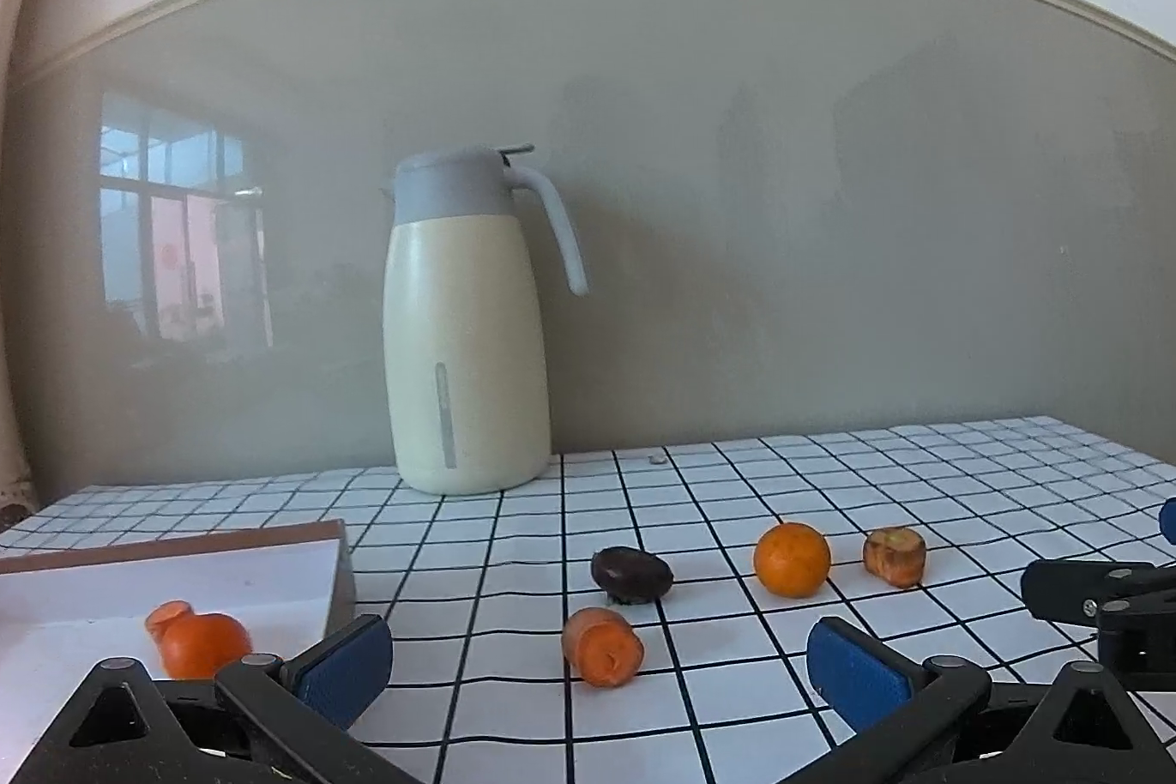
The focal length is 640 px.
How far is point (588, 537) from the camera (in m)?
0.406
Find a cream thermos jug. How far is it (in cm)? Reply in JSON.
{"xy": [461, 302], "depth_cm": 45.7}
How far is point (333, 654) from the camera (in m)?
0.110
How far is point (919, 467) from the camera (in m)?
0.494
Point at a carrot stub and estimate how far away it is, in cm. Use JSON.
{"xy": [603, 651], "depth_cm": 24.7}
